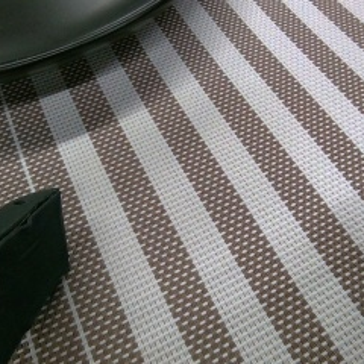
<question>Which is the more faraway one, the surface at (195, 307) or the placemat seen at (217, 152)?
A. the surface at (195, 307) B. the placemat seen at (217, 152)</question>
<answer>B</answer>
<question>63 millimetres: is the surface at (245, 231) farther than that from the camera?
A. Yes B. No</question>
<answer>A</answer>
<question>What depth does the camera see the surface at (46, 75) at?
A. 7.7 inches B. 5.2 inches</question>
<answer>B</answer>
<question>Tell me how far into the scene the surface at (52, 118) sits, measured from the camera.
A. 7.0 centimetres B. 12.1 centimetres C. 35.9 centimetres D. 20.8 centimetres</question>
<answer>B</answer>
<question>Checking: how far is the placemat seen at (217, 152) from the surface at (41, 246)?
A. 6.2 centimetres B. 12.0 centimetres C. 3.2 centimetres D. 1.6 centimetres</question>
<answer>A</answer>
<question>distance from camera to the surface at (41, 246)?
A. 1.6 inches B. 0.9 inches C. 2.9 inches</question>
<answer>C</answer>
